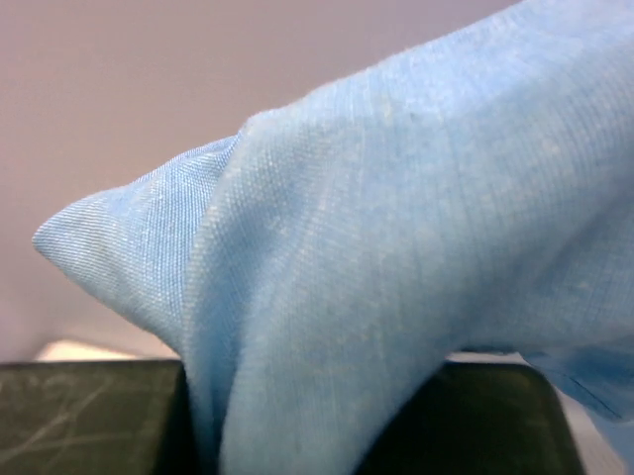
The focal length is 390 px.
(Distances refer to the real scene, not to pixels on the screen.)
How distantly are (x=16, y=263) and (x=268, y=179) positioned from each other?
0.816 metres

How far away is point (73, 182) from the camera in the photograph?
476 millimetres

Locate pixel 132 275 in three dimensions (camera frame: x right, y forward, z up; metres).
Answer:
(-0.039, 0.081, -0.007)

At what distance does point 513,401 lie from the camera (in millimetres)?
32

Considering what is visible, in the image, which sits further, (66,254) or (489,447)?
(66,254)

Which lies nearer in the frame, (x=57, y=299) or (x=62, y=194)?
(x=62, y=194)

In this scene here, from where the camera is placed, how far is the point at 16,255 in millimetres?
668

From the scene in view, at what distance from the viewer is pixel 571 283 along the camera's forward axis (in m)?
0.069

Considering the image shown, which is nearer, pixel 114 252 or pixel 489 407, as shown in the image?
pixel 489 407

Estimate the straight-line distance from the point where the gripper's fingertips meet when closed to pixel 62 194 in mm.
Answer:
484

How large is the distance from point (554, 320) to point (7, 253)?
83.8 cm

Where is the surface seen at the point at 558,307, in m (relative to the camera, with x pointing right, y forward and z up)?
(0.043, 0.069, -0.012)

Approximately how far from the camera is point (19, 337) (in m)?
0.803

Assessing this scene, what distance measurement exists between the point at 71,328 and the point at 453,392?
0.970 m

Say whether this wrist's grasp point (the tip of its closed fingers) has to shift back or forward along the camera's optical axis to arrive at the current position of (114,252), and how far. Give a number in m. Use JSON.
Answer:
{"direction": "back", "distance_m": 0.065}

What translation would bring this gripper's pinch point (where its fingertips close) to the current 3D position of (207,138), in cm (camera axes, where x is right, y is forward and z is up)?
(-9.9, 21.5, 11.5)

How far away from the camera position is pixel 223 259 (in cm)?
6.9

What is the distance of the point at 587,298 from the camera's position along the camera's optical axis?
6.9cm

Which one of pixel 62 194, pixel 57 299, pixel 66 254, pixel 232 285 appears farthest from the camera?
pixel 57 299

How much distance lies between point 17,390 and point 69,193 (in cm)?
54.8

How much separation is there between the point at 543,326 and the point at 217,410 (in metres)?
0.058

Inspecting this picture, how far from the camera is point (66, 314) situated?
2.572 feet

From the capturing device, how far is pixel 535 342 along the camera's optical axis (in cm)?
7.1

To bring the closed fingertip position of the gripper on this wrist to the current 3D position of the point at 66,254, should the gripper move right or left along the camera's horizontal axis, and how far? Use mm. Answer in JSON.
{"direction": "left", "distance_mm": 54}

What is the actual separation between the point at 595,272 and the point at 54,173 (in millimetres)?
561

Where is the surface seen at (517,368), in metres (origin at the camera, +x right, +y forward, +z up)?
(0.017, 0.034, -0.011)

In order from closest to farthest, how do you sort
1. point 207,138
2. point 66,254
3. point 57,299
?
point 66,254 < point 207,138 < point 57,299
